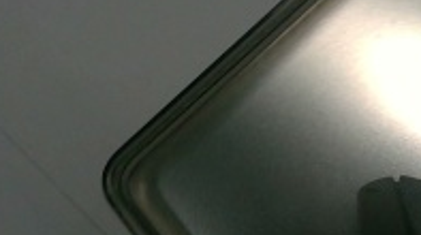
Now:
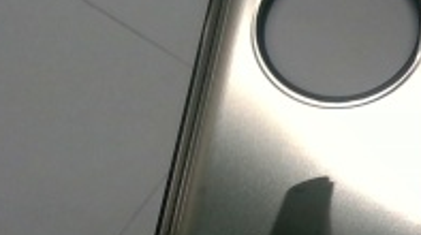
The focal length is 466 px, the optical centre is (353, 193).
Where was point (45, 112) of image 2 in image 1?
[172, 25]
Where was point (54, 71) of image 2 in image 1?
out of view
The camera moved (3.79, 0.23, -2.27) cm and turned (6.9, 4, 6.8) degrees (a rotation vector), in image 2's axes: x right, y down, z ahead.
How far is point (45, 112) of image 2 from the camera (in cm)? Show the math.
Match in image 1: (172, 25)
Lens distortion: small
Corrected for the turn = (172, 25) rotated by (-6.9, -4, -6.8) degrees = (125, 106)
Disparity in x = 125 - 45 = 80 px
Pixels from centre = 125 - 353 = -228 px
Depth = (focal length · move right - pixels from centre · move ahead) / disparity = (466 · 3.79 - (-228) · (-2.27)) / 80 = (1766.14 - 517.56) / 80 = 1248.58 / 80 = 15.6 cm
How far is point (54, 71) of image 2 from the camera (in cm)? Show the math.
Match in image 1: out of view, so can't triangulate
Depth ≈ 15.6 cm
